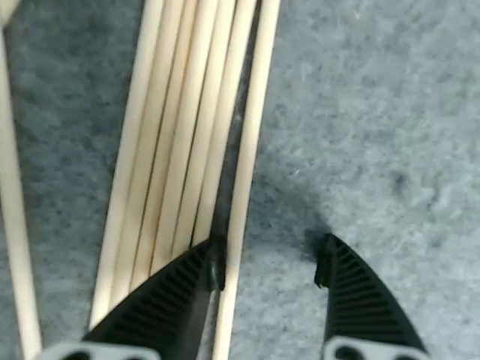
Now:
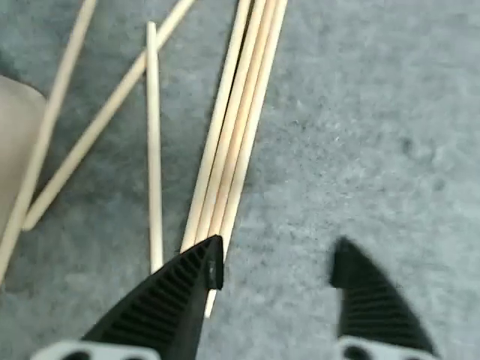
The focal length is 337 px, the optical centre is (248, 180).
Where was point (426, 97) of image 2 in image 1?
[435, 110]
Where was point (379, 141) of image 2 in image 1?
[359, 176]
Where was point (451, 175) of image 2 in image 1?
[456, 225]
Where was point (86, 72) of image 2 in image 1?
out of view
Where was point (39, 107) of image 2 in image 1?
out of view
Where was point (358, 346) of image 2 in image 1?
on the gripper
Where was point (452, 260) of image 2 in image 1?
[441, 338]
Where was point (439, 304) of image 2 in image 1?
out of view
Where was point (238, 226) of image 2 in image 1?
hidden
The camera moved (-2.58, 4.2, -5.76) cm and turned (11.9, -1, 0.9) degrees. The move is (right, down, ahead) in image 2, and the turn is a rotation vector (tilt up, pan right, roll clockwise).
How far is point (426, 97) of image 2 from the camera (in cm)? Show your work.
Same point in image 1: (435, 110)
Lens distortion: small
Without the rotation = (435, 110) rotated by (-11.9, 1, -0.9) degrees = (438, 178)
Shift in y = 178 - 97 = 81 px
Pixels from centre = 178 - 180 = -2 px
Depth = (focal length * move down - pixels from centre * move ahead) / shift = (337 * 4.2 - (-2) * (-5.76)) / 81 = (1415.4 - 11.52) / 81 = 1403.88 / 81 = 17.3 cm
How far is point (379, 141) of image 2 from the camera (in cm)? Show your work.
Same point in image 1: (359, 176)
Lens distortion: small
Without the rotation = (359, 176) rotated by (-11.9, 1, -0.9) degrees = (368, 245)
Shift in y = 245 - 141 = 104 px
Pixels from centre = 245 - 180 = 65 px
Depth = (focal length * move down - pixels from centre * move ahead) / shift = (337 * 4.2 - 65 * (-5.76)) / 104 = (1415.4 - (-374.4)) / 104 = 1789.8 / 104 = 17.2 cm
